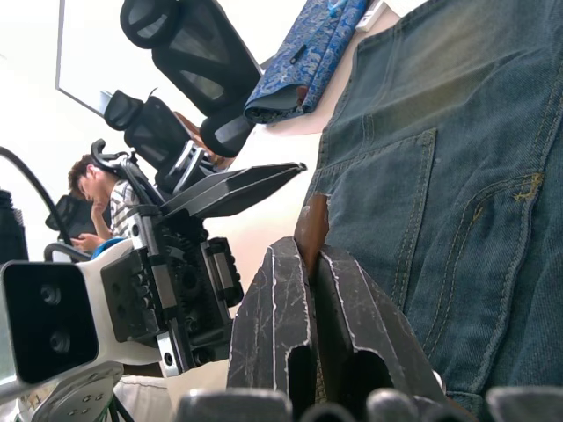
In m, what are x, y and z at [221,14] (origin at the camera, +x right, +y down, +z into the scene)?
(-0.169, -0.550, 0.957)

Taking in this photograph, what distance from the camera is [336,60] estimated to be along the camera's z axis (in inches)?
20.79

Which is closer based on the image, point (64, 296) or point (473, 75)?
point (64, 296)

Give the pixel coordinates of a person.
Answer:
(88, 188)

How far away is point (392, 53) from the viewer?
1.369 ft

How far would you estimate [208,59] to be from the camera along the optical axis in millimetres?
1130

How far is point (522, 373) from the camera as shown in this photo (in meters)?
0.157

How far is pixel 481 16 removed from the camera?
0.319 meters

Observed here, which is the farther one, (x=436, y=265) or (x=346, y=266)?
(x=436, y=265)

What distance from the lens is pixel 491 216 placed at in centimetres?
20.8

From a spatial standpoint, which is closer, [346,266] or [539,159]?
[346,266]

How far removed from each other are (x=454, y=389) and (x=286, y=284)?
0.156 m

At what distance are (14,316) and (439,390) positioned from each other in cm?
12.7

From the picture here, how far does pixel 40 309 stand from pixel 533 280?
0.724 feet

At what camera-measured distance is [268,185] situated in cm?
15.7

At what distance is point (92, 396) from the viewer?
0.220 m

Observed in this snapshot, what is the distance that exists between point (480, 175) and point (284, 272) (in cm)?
20.7

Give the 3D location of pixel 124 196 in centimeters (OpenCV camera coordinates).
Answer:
(-70.9, -6.4, 155.2)
